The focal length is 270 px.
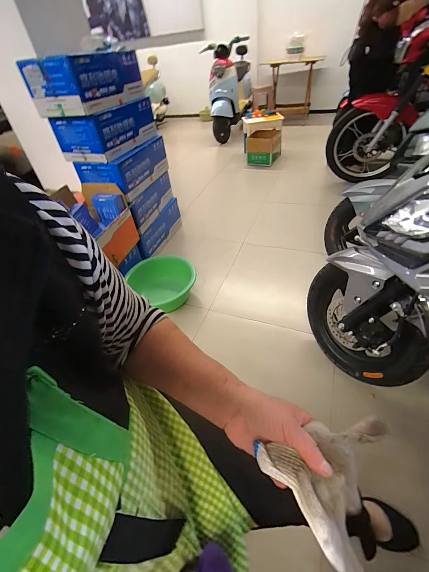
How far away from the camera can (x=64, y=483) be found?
177mm

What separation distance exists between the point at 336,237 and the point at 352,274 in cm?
57.5

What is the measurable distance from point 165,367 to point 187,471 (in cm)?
16.2

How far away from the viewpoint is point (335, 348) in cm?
103.8

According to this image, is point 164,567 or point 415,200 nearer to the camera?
point 164,567

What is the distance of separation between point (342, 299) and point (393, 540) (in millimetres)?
647

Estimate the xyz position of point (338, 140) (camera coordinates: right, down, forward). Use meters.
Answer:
(1.100, -1.304, 2.288)

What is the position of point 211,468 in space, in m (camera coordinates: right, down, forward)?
(-0.004, 0.262, 0.404)

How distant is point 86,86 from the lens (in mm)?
1052

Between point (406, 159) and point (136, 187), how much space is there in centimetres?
121.8

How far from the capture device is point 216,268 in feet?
6.204

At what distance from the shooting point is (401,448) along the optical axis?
874 millimetres

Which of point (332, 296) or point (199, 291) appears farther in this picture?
point (199, 291)

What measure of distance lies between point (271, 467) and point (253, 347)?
94.6 cm

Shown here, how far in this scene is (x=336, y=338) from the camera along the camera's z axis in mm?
1008

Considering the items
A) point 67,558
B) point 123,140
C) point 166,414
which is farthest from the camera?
point 123,140

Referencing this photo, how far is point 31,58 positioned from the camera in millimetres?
1049

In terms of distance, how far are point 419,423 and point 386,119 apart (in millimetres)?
2178

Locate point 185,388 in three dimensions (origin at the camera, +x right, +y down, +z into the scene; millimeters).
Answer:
(-37, 126, 341)

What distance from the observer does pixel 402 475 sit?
2.711ft

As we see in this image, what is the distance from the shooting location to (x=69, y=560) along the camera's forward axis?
0.543 ft

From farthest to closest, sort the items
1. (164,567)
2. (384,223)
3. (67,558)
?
(384,223)
(164,567)
(67,558)

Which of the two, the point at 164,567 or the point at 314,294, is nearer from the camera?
the point at 164,567
